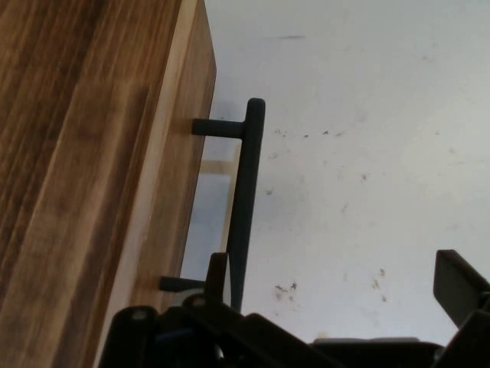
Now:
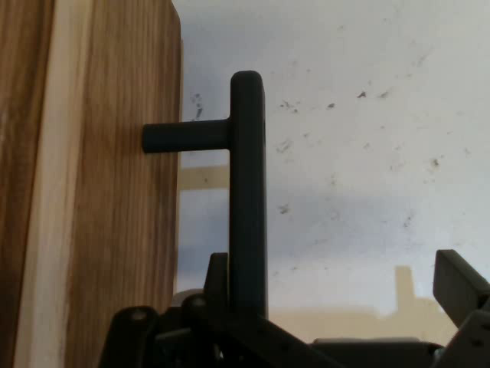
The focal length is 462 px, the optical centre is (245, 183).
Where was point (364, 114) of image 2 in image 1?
[326, 143]
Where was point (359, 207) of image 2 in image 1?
[316, 197]
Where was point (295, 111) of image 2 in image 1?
[284, 136]
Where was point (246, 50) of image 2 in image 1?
[257, 95]
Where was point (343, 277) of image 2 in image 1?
[300, 236]
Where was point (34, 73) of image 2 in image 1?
[162, 71]
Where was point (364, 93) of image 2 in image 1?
[327, 132]
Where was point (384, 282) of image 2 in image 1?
[325, 242]
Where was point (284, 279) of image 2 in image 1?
[263, 234]
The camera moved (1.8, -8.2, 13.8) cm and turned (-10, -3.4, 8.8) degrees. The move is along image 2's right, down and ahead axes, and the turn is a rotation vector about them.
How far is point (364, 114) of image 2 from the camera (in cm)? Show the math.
Same point in image 1: (326, 143)
Lens distortion: small
Corrected for the turn = (326, 143) rotated by (10, 3.4, -8.8) degrees = (344, 44)
Disparity in y = 44 - 114 = -70 px
Pixels from centre = 44 - 183 = -139 px
Depth = (focal length * move down - pixels from centre * move ahead) / disparity = (462 * (-8.2) - (-139) * 13.8) / (-70) = (-3788.4 - (-1918.2)) / (-70) = -1870.2 / (-70) = 26.7 cm
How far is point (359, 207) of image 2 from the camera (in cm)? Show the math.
Same point in image 1: (316, 197)
Lens distortion: small
Corrected for the turn = (316, 197) rotated by (10, 3.4, -8.8) degrees = (340, 102)
Disparity in y = 102 - 207 = -105 px
Pixels from centre = 102 - 183 = -81 px
Depth = (focal length * move down - pixels from centre * move ahead) / disparity = (462 * (-8.2) - (-81) * 13.8) / (-105) = (-3788.4 - (-1117.8)) / (-105) = -2670.6 / (-105) = 25.4 cm
